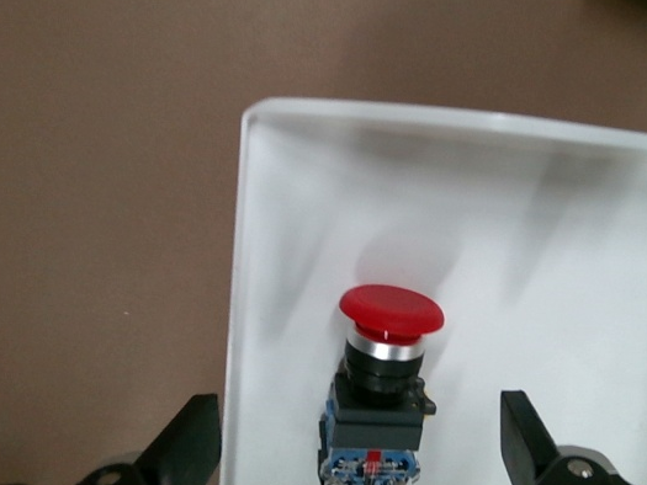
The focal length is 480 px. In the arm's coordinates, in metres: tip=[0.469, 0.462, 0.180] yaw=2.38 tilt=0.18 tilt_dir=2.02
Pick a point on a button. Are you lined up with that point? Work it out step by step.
Button: pixel (382, 387)
Going straight down, the gripper lands at: (359, 399)
Error right in the image ≈ 0.009 m
Error up in the image ≈ 0.003 m
Image right, in the arm's axes = (cos(yaw), sin(yaw)) = (cos(2.38), sin(2.38)) = (-0.724, 0.690)
Image up, in the arm's axes = (-sin(yaw), cos(yaw)) = (-0.690, -0.724)
Move = error right · image right + error up · image up = 0.009 · (-0.724, 0.690) + 0.003 · (-0.690, -0.724) = (-0.009, 0.004) m
Target = tip + move = (0.469, 0.462) + (-0.009, 0.004) = (0.460, 0.466) m
Distance to move = √((-0.009)² + 0.004²) = 0.010 m
Lined up (within 0.02 m)? 0.010 < 0.02, so yes
